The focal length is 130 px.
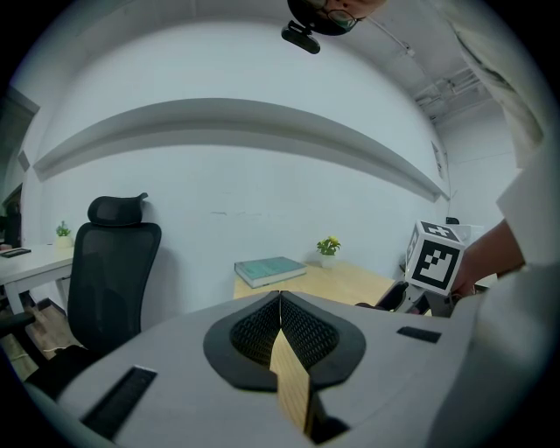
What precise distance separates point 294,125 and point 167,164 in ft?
2.318

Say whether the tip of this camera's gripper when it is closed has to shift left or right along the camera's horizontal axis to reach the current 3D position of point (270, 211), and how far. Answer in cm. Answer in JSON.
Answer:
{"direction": "left", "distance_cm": 5.6}

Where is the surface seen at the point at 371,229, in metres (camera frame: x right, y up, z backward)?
(0.666, -0.033, -0.856)

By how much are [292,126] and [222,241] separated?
2.378 feet

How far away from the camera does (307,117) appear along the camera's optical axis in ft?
1.840

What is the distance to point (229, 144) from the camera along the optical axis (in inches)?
23.45

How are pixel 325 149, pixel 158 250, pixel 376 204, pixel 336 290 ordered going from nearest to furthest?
pixel 336 290 → pixel 158 250 → pixel 325 149 → pixel 376 204

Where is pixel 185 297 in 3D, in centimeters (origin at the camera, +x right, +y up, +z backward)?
(-50.6, -38.8, -56.0)

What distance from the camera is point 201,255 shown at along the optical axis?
58.3 centimetres

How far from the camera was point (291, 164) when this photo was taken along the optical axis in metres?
0.683

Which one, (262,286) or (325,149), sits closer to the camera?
(262,286)

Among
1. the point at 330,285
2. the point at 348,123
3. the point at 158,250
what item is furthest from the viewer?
the point at 348,123

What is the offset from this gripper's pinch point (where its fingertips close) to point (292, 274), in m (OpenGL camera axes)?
(0.039, -0.133, -0.370)

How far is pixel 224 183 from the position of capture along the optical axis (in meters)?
0.600

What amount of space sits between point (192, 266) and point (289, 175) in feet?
2.244

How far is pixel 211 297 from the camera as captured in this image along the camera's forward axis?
0.598 meters

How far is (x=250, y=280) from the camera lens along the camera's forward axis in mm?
397

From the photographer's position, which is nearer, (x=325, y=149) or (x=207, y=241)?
(x=207, y=241)

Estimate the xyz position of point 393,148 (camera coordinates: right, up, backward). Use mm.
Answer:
(833, 569, -715)

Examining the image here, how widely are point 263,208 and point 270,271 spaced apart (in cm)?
32.0

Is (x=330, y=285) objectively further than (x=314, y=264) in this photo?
No

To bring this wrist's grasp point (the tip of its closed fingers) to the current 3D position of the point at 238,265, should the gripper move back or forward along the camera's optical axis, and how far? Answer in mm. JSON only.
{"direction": "forward", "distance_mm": 375}

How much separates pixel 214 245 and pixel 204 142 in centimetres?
53.4

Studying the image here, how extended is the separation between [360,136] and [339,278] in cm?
81.8

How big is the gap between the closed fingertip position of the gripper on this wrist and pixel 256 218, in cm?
55.7

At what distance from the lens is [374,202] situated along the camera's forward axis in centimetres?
85.8

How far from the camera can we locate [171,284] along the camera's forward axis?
541mm
